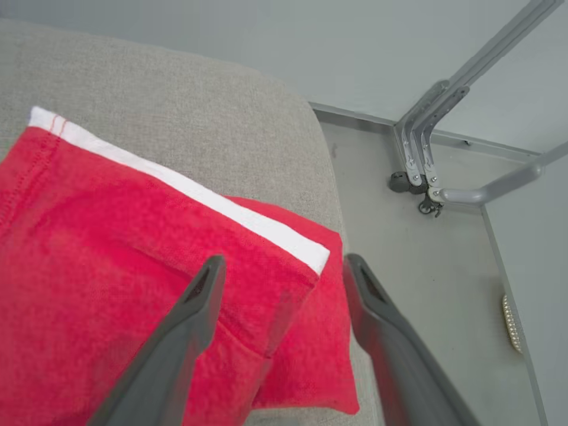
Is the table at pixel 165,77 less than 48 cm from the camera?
yep
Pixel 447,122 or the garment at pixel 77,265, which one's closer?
the garment at pixel 77,265
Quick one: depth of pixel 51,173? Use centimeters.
around 19.4 cm
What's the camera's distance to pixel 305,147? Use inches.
around 12.2 in
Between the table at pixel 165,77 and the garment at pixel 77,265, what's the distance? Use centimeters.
around 20.0 cm
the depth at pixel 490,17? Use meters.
around 0.595 m
